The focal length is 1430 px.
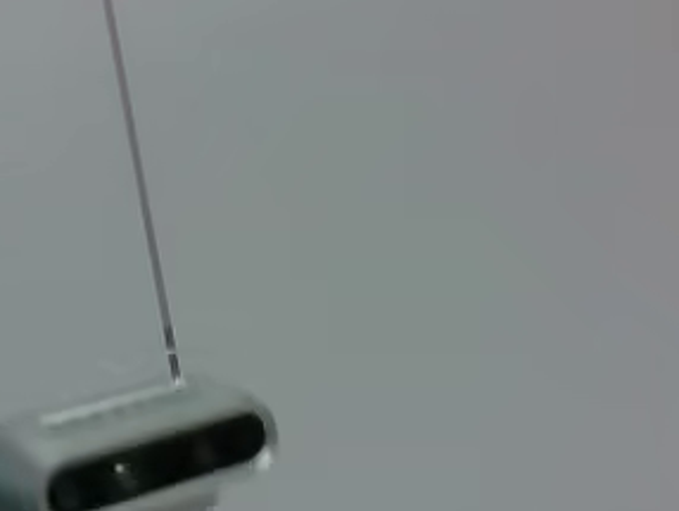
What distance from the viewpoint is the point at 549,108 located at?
94.6 centimetres

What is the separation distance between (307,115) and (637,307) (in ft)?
0.83

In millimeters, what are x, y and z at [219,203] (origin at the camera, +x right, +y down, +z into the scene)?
(-74, -33, 896)

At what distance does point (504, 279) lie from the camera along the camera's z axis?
3.096 feet

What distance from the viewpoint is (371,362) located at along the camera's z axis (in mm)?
924

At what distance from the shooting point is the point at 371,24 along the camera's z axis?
91.5 centimetres

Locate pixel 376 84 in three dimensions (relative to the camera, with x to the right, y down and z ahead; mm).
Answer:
(23, -107, 918)

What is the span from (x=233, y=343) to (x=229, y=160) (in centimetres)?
11.5

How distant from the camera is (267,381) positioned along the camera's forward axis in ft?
2.98

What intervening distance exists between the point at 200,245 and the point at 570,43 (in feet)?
0.89

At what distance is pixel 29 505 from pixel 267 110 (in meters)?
0.47

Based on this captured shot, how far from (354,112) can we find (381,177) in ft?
0.14

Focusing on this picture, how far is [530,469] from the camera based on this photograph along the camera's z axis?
95.1 cm

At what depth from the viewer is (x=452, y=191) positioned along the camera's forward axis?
0.93 metres

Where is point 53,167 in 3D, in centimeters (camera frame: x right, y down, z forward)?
(-17.4, -5.4, 86.8)

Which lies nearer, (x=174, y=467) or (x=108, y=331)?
(x=174, y=467)

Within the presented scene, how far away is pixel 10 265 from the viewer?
34.02 inches

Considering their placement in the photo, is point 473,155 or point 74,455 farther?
point 473,155

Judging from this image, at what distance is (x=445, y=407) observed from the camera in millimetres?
937

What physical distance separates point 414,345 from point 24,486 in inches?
19.09
